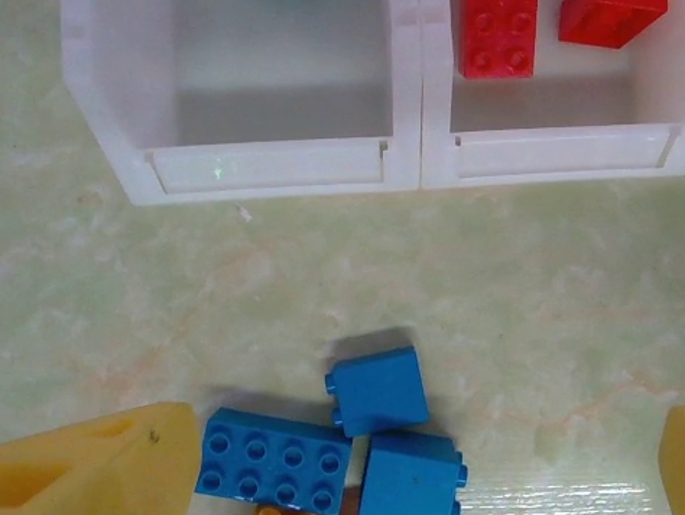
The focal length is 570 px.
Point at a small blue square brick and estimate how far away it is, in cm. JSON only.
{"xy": [380, 388], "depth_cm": 25.4}
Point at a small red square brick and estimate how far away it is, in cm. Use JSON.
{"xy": [613, 6], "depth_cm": 23.7}
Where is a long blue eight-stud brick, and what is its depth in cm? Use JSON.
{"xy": [279, 459], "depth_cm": 24.6}
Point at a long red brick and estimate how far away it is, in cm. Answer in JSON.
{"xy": [502, 3], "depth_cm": 25.2}
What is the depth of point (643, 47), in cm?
26.8
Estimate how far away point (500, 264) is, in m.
0.28
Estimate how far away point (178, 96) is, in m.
0.27
